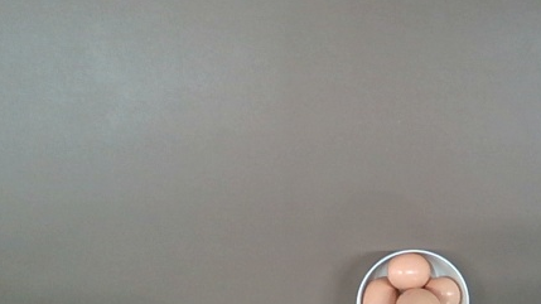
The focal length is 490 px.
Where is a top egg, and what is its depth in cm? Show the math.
Pixel: (409, 269)
Endpoints: (387, 271), (430, 271)
Span in pixels = 430 - 387 = 43 px
Real span ≈ 4.6 cm
Distance = focal length * real span / span in pixels = 490 * 4.6 / 43 = 52.4 cm
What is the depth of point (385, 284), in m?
0.517
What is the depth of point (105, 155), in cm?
53.4
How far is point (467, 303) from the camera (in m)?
0.511
